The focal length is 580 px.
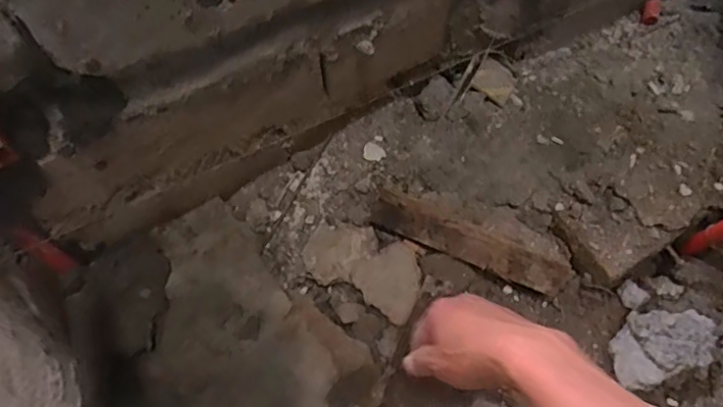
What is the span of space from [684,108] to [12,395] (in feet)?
2.402

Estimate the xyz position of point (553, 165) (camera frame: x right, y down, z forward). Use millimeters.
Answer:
(236, -46, 702)

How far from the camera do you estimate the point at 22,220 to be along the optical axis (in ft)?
1.966

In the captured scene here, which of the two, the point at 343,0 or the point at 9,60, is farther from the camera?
the point at 343,0

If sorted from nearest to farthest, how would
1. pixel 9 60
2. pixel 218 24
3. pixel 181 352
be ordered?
pixel 9 60
pixel 218 24
pixel 181 352

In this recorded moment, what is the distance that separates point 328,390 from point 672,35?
0.646 metres

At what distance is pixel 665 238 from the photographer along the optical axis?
2.155 feet

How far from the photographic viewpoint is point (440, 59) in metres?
0.716

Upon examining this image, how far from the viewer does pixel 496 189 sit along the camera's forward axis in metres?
0.709

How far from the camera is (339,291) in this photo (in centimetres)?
70.7

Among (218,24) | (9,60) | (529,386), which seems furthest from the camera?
(218,24)

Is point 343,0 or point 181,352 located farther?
point 181,352

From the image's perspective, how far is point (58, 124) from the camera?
517 millimetres

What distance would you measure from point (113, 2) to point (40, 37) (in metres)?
0.058

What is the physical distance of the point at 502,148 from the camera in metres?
0.712

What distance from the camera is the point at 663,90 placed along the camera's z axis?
70.7 cm

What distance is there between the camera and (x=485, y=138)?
0.720m

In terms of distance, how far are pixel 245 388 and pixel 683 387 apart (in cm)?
49.3

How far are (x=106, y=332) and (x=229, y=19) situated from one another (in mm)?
350

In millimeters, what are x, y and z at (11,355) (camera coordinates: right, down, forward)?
(-236, 103, 396)

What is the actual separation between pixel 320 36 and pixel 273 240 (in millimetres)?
274

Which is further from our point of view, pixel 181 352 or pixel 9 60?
pixel 181 352

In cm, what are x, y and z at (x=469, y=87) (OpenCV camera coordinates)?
(13.9, -14.9, 73.8)
